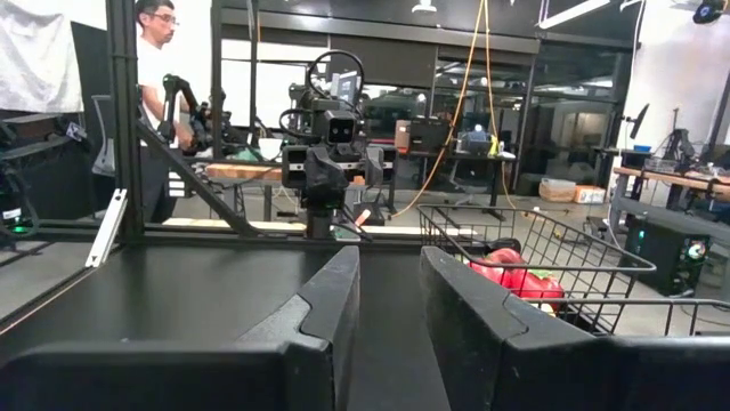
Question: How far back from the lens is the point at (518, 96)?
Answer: Approx. 468.7 cm

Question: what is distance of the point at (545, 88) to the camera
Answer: Approx. 479.0 cm

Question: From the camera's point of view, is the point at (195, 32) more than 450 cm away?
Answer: No

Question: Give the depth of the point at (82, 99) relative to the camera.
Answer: Approx. 326.0 cm

